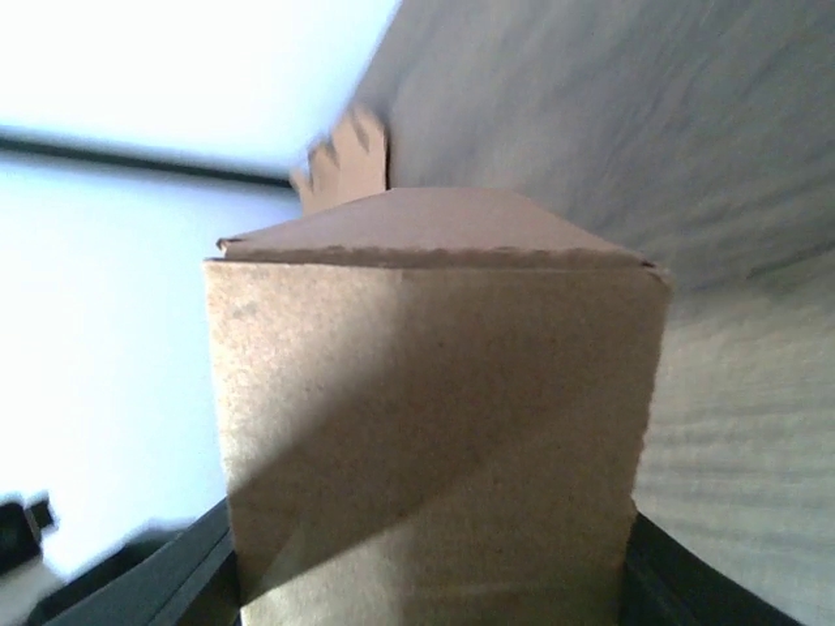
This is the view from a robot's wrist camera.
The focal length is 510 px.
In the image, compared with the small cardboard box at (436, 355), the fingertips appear lower.
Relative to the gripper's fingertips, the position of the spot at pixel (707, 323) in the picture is higher.
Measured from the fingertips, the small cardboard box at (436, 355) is 4.7cm away.
